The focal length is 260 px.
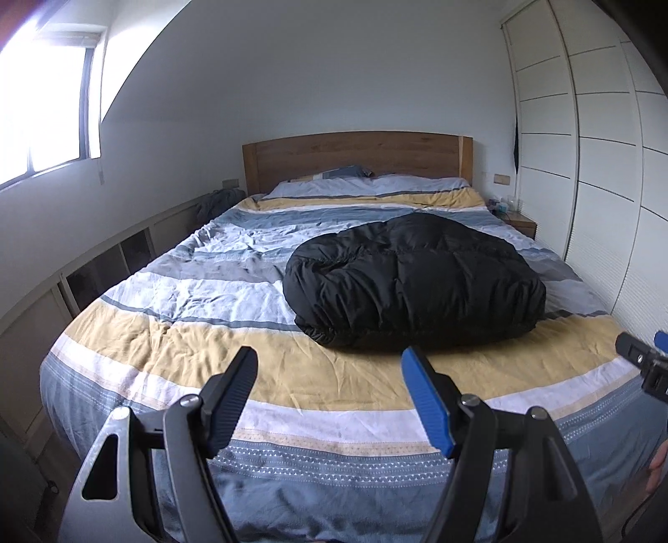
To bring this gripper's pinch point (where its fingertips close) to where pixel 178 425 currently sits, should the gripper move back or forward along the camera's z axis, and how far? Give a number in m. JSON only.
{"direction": "back", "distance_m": 0.068}

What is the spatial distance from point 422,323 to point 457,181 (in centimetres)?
160.3

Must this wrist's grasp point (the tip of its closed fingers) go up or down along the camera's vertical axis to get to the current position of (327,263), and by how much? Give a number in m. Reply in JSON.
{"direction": "up", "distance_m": 0.072}

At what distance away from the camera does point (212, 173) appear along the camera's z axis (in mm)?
2027

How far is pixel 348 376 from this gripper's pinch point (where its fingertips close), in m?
0.287

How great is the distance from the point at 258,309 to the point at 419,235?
0.394 metres

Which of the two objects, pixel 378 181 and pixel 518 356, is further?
pixel 378 181

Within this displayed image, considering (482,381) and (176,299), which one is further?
(176,299)

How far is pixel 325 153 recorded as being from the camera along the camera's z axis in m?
1.826

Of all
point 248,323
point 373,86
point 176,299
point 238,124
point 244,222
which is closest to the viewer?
point 248,323

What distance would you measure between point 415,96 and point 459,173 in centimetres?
71.8

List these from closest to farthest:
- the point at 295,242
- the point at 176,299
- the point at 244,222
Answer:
the point at 176,299, the point at 295,242, the point at 244,222

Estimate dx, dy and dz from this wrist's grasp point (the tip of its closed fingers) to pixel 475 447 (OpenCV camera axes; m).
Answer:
(0.042, 0.013, -0.076)

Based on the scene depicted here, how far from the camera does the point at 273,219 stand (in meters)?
1.337

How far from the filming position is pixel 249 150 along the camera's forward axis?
6.106 feet

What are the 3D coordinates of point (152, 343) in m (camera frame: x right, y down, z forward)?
(-0.399, 0.137, 0.463)

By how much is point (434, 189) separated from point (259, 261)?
1.304 metres

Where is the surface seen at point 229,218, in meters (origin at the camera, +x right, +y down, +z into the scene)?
(-0.574, -0.366, 1.357)

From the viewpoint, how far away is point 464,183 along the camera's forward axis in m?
1.548

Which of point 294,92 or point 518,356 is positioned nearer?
point 518,356

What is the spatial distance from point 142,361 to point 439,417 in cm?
55.3

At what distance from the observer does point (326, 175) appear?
182.8 cm

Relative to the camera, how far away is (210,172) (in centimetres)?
202.1

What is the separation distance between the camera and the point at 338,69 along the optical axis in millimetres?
1521

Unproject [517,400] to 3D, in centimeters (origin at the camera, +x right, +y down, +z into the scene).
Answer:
(29.6, 18.6, 29.6)

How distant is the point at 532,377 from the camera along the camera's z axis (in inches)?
12.82

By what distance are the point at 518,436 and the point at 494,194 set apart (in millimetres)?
2349
